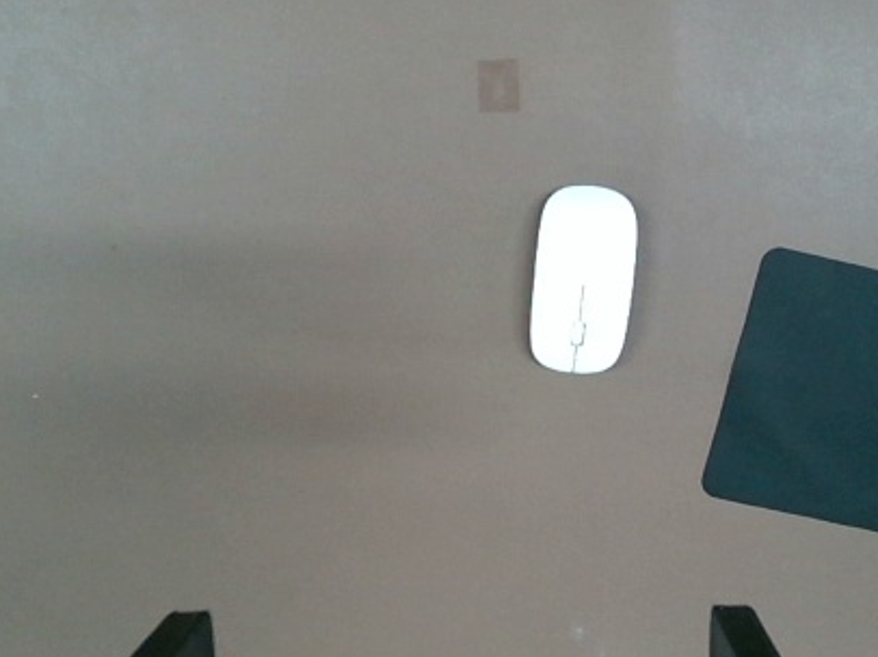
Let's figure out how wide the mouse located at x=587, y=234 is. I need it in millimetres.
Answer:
58
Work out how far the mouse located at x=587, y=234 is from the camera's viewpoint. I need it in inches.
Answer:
19.4
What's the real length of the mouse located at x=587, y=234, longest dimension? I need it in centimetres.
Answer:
11.2
